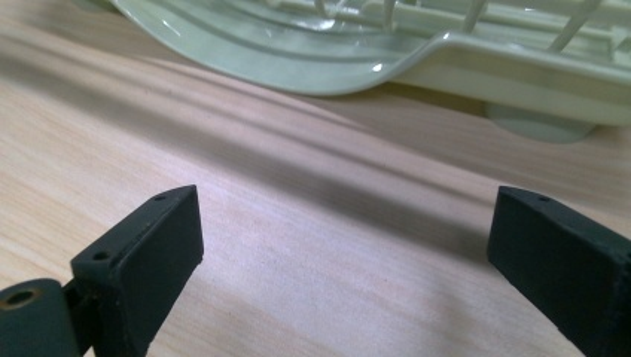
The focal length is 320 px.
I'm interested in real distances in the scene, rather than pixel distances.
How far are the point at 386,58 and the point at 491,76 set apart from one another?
5.2 cm

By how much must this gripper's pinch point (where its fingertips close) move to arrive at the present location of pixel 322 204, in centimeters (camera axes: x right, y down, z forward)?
(-0.6, 0.4, 2.2)

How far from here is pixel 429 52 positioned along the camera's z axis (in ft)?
0.395

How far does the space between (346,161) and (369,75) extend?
44 mm

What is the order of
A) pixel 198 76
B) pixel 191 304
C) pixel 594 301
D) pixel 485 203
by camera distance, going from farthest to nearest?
pixel 198 76 > pixel 485 203 > pixel 191 304 > pixel 594 301

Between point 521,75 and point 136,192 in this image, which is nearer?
point 521,75

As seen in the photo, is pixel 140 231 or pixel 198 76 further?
pixel 198 76

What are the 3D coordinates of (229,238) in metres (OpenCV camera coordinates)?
(-0.033, 0.024, 0.127)

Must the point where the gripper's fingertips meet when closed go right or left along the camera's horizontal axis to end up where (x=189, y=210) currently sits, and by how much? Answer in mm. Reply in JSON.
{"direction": "left", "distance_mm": 42}

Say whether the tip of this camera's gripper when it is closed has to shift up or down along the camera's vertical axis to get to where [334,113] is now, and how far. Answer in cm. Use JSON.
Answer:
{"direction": "up", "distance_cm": 3.9}

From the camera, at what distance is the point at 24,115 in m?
0.170

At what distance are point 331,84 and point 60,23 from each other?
7.91 inches

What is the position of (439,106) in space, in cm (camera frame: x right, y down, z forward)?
(6.4, -3.7, 16.7)

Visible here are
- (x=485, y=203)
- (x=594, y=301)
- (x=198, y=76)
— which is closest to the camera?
(x=594, y=301)

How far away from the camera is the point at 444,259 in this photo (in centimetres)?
12.1

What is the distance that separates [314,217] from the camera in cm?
13.1

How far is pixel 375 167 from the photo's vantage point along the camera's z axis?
14.5cm

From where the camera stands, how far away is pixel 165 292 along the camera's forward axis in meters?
0.074

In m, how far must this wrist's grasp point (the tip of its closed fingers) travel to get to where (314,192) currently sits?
0.027

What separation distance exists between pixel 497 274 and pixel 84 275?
12.4 centimetres

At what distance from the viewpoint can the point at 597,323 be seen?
0.064 m

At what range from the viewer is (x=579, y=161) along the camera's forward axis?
146 millimetres

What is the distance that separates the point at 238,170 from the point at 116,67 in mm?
114

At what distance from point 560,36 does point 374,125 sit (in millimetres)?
78

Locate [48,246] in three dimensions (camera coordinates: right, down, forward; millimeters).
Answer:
(-105, 27, 127)

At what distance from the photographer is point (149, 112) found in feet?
0.553

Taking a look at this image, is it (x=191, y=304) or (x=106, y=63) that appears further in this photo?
(x=106, y=63)
